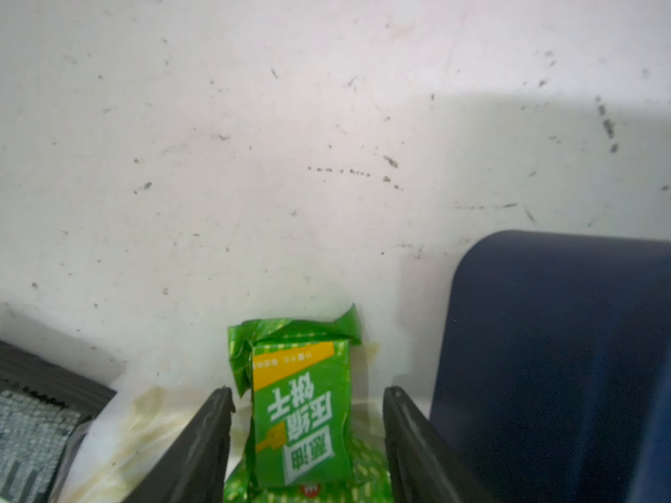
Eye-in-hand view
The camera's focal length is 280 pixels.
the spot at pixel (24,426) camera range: 3.2 inches
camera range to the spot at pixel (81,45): 3.3 inches
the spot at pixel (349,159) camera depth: 3.9 inches
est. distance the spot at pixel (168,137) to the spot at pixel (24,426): 3.9 inches
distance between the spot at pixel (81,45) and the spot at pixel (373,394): 6.0 inches
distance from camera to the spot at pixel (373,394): 4.4 inches
